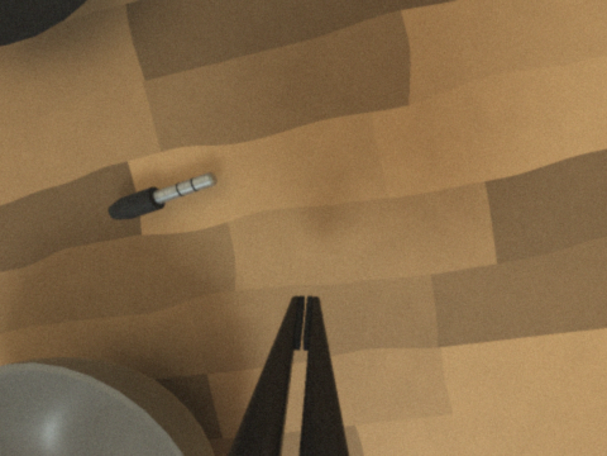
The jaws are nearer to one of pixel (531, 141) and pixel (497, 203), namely pixel (497, 203).
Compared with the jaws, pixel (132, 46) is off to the left.
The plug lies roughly 8.4 cm from the fingertips.
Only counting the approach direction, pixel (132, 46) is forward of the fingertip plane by 8.4 cm.
